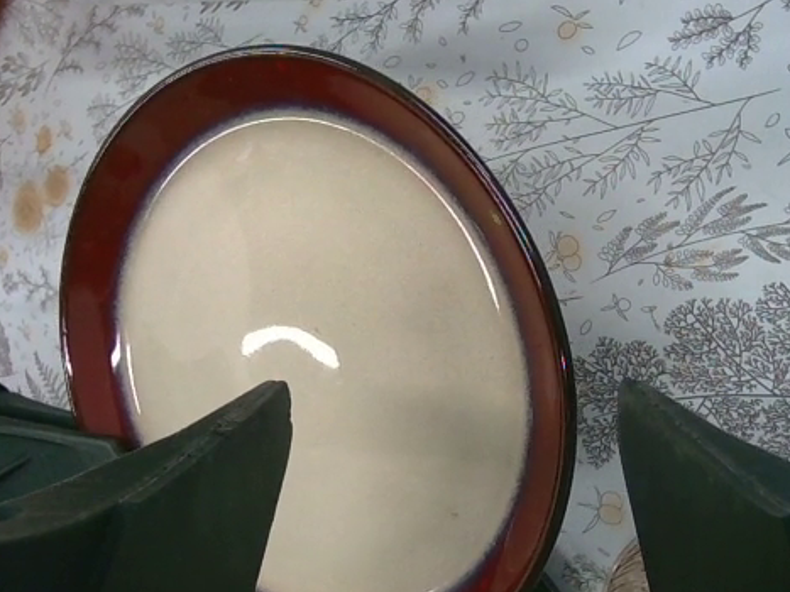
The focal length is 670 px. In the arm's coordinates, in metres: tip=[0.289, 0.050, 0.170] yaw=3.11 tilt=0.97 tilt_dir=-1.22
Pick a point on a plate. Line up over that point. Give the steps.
Plate: pixel (230, 93)
Going straight down, the gripper lands at: (515, 379)
Gap right in the picture ≈ -0.094 m
Gap up in the picture ≈ 0.088 m
Picture right, in the arm's axes = (cos(yaw), sin(yaw)) = (cos(3.11), sin(3.11)) = (-1.000, 0.032)
Picture up, in the arm's axes = (-sin(yaw), cos(yaw)) = (-0.032, -1.000)
Move = gap right × picture right + gap up × picture up = -0.094 × (-1.000, 0.032) + 0.088 × (-0.032, -1.000) = (0.091, -0.091) m
Goal = tip + move = (0.289, 0.050) + (0.091, -0.091) = (0.380, -0.041) m
Distance to move = √(0.091² + (-0.091)²) = 0.129 m
Lined up already (within 0.02 m)? 0.129 ≥ 0.02, so no
